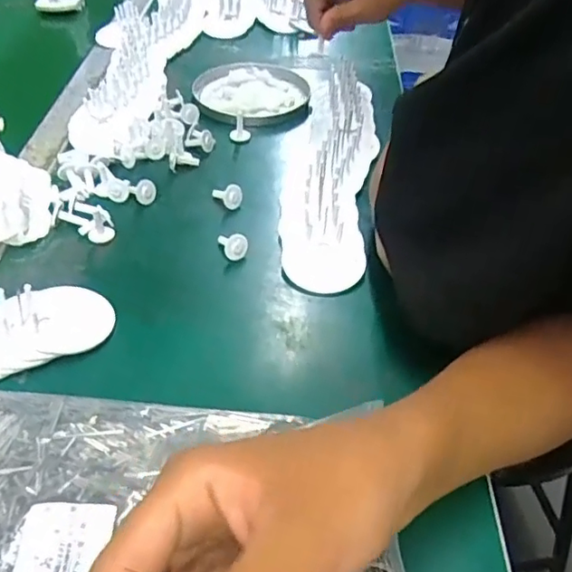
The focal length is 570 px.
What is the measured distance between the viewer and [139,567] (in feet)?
0.515

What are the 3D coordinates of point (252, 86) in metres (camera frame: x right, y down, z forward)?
(-0.038, -0.225, 0.667)

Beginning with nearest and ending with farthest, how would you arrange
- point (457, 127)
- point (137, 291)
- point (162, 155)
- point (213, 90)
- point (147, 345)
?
point (457, 127), point (147, 345), point (137, 291), point (162, 155), point (213, 90)

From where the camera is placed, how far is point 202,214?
49.3 cm

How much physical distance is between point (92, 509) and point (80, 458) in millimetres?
47

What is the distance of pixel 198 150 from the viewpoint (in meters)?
0.556

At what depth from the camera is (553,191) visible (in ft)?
1.003

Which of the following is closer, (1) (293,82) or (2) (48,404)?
(2) (48,404)

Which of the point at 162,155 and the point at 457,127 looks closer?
the point at 457,127

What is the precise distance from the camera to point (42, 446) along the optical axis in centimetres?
29.8

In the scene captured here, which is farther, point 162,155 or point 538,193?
point 162,155

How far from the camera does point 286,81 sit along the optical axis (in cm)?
67.2

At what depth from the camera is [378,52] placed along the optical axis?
0.749 m

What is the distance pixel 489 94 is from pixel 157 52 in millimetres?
523

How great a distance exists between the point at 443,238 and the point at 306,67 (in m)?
0.447

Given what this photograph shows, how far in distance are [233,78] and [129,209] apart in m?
0.261

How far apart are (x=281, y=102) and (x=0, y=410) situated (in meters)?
0.447

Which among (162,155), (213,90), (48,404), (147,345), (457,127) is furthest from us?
(213,90)

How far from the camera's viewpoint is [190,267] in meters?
0.441

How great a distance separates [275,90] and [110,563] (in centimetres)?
58.5

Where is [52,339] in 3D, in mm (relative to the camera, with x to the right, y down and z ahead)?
(-152, 35, 364)

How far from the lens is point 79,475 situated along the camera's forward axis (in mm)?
278

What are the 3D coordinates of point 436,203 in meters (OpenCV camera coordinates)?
(0.084, -0.046, 0.327)
